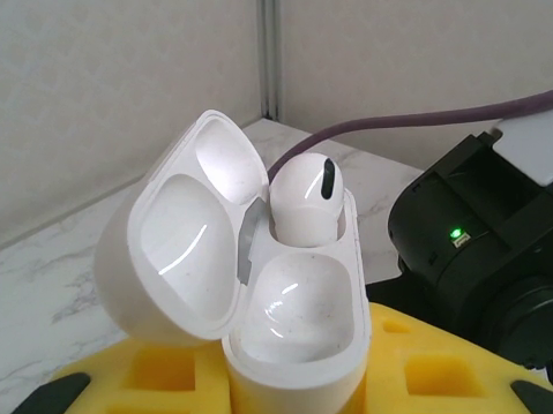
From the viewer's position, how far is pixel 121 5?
653 millimetres

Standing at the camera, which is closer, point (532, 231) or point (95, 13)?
point (532, 231)

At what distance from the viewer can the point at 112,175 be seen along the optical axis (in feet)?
2.486

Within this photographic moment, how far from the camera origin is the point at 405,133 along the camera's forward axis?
83.8 centimetres

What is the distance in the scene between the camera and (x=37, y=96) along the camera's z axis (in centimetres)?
61.0

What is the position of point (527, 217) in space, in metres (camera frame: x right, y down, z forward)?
(0.098, 0.004, 0.172)

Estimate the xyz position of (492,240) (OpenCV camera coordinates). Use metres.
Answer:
(0.087, 0.013, 0.178)

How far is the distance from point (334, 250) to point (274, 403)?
3.0cm

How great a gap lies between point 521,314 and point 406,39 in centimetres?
68.6

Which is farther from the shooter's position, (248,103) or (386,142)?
(248,103)

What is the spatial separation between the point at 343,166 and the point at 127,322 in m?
0.738

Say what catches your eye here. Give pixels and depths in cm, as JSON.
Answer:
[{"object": "open case", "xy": [300, 376], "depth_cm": 6.1}, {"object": "lid", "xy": [188, 242], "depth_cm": 7.3}]

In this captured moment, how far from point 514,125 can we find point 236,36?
2.453ft

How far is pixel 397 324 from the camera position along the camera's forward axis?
0.082 m

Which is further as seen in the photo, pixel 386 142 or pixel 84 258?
pixel 386 142

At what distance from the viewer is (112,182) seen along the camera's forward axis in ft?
2.503

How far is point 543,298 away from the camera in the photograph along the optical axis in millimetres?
167

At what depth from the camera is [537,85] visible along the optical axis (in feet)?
2.158
